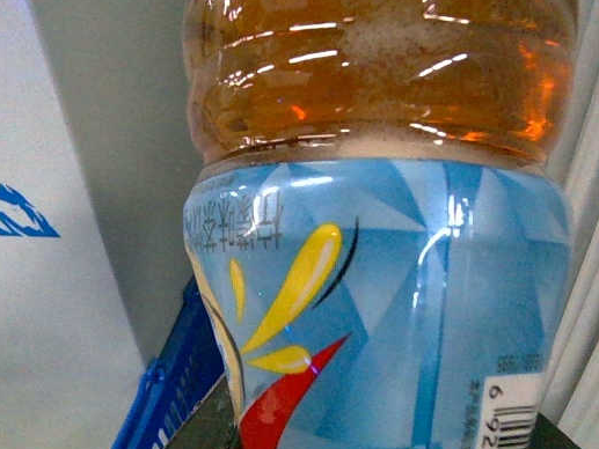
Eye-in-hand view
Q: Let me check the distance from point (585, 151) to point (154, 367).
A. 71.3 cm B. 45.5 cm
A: B. 45.5 cm
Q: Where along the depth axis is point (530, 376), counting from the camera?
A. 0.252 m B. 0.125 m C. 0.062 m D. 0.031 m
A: C. 0.062 m
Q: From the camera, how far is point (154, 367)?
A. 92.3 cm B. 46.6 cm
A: B. 46.6 cm
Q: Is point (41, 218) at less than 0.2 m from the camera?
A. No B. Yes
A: A. No
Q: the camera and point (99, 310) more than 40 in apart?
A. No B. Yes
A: A. No
